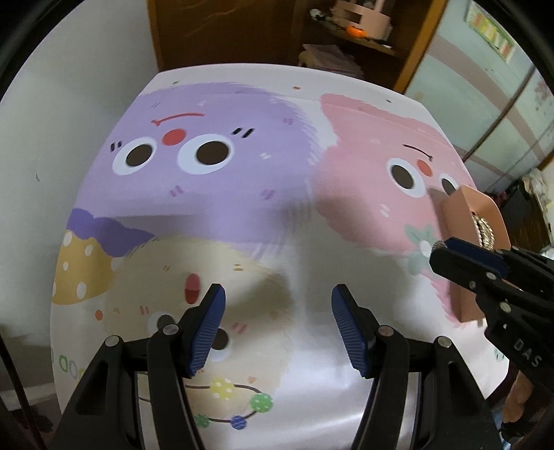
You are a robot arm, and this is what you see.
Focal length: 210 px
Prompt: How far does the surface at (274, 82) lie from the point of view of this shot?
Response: ~0.310m

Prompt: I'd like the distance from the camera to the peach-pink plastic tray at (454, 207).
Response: ~0.210m

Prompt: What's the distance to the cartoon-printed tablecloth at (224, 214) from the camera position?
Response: ~0.194m

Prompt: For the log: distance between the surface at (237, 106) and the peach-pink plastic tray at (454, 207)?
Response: ~0.335m

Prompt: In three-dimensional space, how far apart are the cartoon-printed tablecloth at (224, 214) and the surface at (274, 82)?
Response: ~0.283m

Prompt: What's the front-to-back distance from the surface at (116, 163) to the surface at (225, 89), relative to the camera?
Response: ~0.079m

